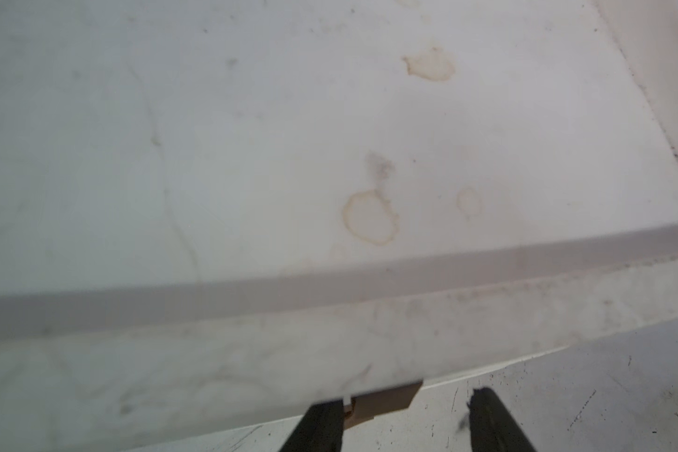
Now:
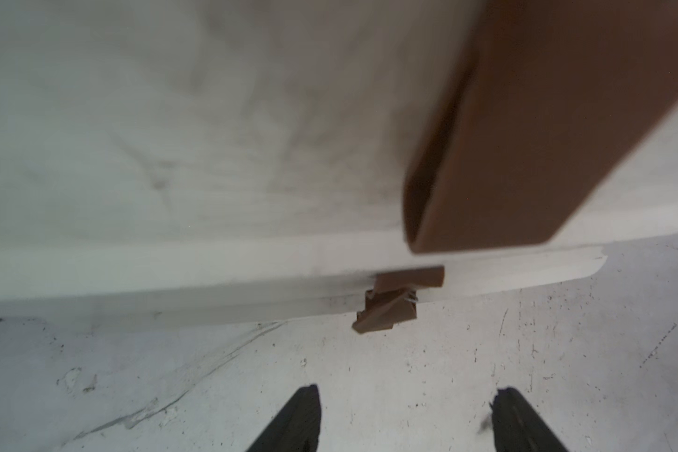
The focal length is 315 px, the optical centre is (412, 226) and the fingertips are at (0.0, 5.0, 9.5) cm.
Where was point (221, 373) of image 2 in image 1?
out of view
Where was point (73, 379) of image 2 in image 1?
out of view
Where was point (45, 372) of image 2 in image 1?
out of view
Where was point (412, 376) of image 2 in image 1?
out of view
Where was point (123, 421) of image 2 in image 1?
out of view
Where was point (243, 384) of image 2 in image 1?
out of view
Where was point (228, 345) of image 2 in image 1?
[233, 438]
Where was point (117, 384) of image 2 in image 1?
out of view
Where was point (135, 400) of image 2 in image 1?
out of view
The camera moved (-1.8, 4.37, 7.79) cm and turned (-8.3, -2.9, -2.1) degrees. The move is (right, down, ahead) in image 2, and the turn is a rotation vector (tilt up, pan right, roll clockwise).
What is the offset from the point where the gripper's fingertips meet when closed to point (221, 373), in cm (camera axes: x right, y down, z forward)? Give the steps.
Match in image 1: out of view, so can't triangulate
Depth by eye ≈ 19.2 cm
Right of the camera ≈ -11.7 cm
Down from the camera ≈ 8.4 cm
Offset = (right, down, depth) − fingertips = (-11.7, 8.4, 19.2) − (0.0, 5.0, 9.5) = (-11.7, 3.4, 9.7) cm
Would the fingertips close on that exact spot? no
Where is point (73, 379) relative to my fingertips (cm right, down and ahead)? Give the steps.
Match in image 1: out of view, so can't triangulate
Depth by eye ≈ 17.7 cm
Right of the camera ≈ -19.1 cm
Down from the camera ≈ 8.1 cm
Offset = (right, down, depth) − fingertips = (-19.1, 8.1, 17.7) − (0.0, 5.0, 9.5) = (-19.1, 3.1, 8.2) cm
Would the fingertips close on that exact spot? no
